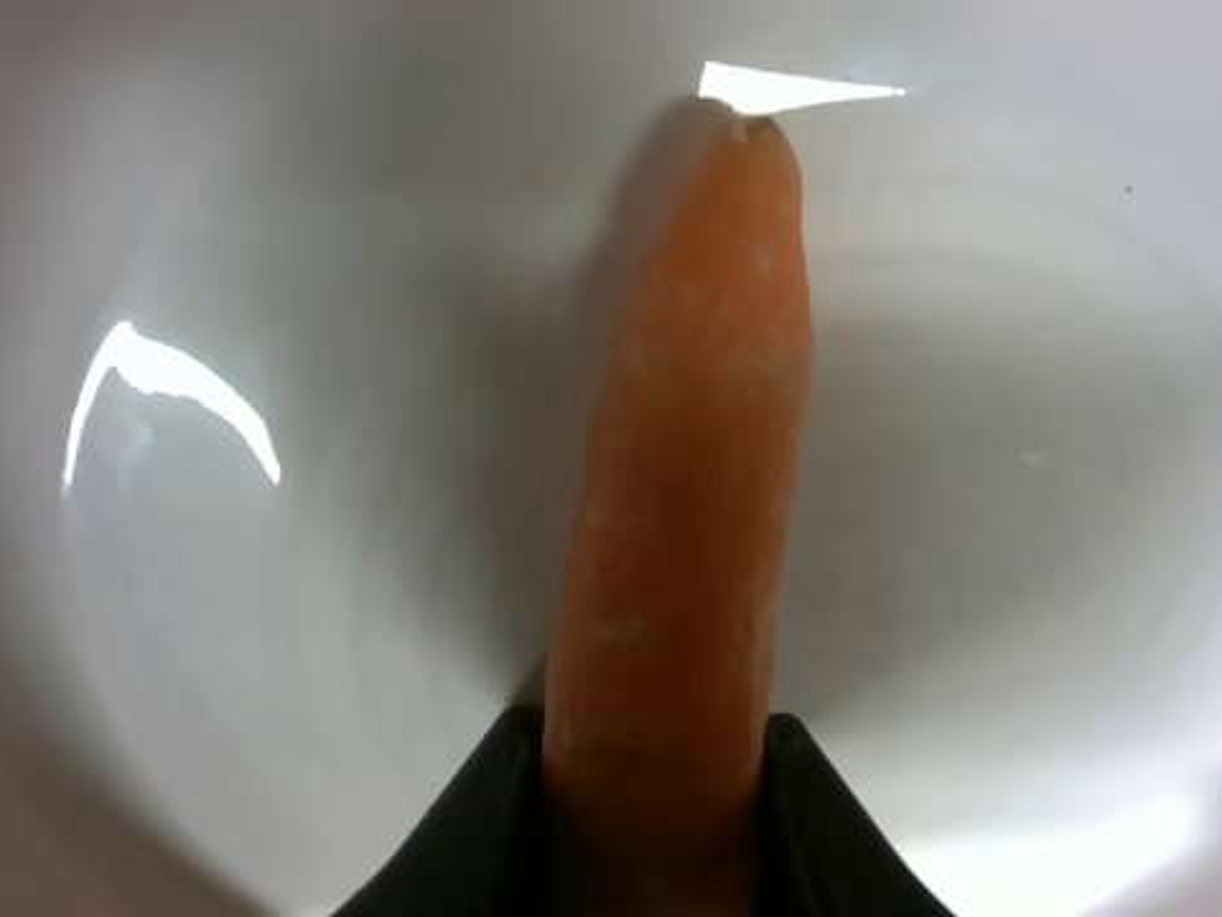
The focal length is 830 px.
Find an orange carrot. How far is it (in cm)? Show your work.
Position in the image: (660, 650)
Edge pixels: (585, 488), (785, 513)
Span in pixels = √((785 - 585)² + (513 - 488)²) = 202 px
Physical span ≈ 1.9 cm
Depth = focal length × physical span / span in pixels = 830 × 1.9 / 202 = 7.8 cm
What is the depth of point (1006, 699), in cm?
10.8
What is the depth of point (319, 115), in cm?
6.5
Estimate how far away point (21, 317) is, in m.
0.066
